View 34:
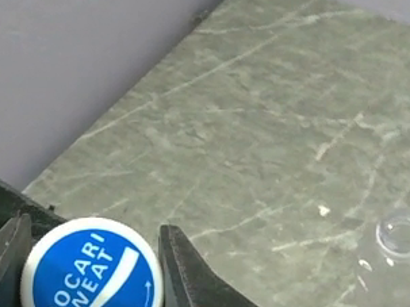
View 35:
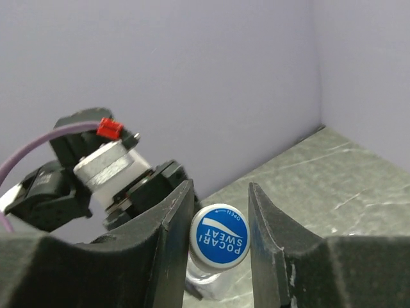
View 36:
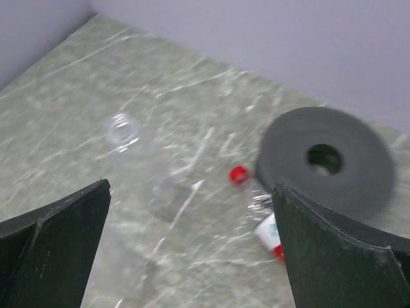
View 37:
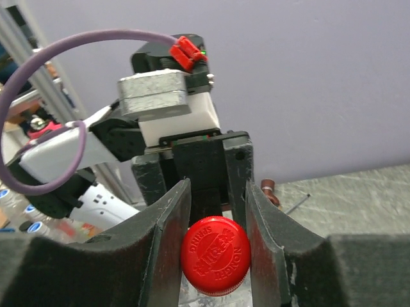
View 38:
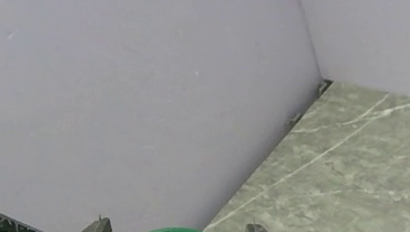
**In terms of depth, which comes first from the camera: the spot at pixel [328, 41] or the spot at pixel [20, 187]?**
spot at pixel [20, 187]

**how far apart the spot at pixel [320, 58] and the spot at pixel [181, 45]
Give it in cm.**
31.0

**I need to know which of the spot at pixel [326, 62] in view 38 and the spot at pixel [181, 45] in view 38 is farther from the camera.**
spot at pixel [326, 62] in view 38

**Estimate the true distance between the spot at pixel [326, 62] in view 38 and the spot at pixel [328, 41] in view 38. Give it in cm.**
5.0

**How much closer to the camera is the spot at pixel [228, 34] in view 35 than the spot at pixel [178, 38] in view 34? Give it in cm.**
17.5

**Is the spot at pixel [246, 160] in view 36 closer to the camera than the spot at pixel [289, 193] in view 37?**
yes

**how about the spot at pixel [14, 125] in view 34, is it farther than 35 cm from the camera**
yes

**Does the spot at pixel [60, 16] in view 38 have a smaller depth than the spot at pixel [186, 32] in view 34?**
yes

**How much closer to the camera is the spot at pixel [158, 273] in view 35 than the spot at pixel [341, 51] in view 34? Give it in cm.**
68.1

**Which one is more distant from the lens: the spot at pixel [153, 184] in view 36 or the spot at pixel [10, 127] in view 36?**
spot at pixel [10, 127] in view 36

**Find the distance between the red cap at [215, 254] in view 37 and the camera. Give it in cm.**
10.9

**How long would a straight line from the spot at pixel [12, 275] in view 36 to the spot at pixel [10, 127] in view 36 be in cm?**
59.7

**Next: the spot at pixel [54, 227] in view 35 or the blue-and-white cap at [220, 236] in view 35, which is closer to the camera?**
blue-and-white cap at [220, 236] in view 35

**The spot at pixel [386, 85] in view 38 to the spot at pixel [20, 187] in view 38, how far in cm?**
60.4

